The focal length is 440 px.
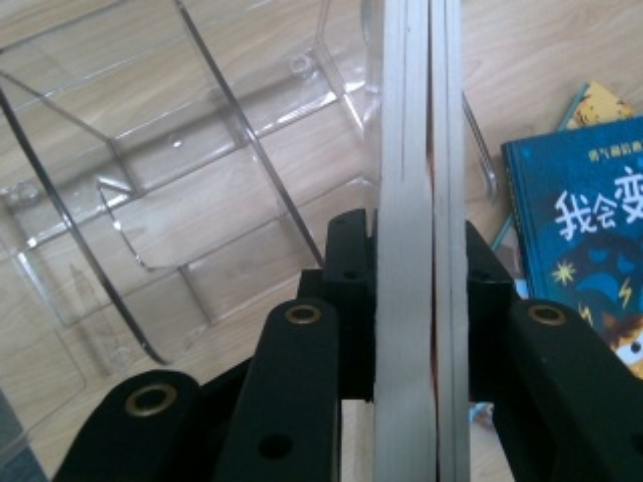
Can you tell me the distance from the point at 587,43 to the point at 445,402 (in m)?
0.376

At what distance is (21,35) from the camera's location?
301 mm

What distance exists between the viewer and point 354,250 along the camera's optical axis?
96mm

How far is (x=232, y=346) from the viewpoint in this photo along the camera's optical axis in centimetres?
31.0

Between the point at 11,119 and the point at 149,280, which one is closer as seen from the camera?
the point at 11,119

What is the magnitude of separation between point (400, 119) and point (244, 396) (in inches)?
2.08

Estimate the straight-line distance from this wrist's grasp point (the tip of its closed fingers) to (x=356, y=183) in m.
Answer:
0.212

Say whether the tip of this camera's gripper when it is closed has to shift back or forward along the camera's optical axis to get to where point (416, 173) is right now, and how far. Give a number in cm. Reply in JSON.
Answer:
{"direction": "back", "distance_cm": 3.3}

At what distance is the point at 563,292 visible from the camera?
0.990 feet

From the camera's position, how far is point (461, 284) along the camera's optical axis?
0.251ft

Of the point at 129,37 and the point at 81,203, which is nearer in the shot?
the point at 129,37

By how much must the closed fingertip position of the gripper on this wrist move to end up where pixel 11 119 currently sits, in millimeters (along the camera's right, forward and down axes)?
(-138, 67, -49)

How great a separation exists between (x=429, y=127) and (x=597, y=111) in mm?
311

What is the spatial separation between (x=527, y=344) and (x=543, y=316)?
0.011 meters

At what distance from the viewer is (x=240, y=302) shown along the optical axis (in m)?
0.311

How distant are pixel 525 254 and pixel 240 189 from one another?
0.208 meters

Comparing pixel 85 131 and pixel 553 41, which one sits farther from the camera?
pixel 553 41

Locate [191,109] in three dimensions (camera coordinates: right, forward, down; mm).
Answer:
(-89, 308, -91)

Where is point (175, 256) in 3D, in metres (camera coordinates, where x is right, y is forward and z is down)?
(-0.099, 0.307, 0.010)

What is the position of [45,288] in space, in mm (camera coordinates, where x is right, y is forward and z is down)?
(-182, 301, 31)

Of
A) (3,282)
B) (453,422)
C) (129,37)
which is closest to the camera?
(453,422)

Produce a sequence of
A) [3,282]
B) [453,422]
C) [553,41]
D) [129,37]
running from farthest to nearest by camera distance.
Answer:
[553,41], [3,282], [129,37], [453,422]

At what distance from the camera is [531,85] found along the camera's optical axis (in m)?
0.330

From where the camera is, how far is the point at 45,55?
0.637 ft

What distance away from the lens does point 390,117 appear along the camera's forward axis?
78 millimetres

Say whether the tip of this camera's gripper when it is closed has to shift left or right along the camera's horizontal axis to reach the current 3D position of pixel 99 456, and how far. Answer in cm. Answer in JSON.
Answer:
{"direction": "left", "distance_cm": 4.4}

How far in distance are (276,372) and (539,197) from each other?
29.3cm
